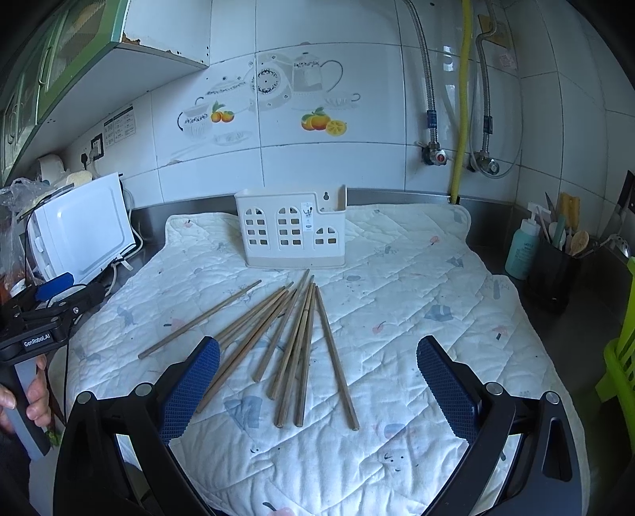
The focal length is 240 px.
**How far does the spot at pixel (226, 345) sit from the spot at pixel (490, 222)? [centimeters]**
63 centimeters

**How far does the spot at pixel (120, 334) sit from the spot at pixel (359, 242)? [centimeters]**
51 centimeters

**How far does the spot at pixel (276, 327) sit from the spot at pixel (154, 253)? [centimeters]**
50 centimeters

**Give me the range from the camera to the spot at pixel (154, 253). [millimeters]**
580 millimeters

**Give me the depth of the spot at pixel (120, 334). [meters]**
0.29 meters

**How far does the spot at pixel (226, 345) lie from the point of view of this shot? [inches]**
11 inches

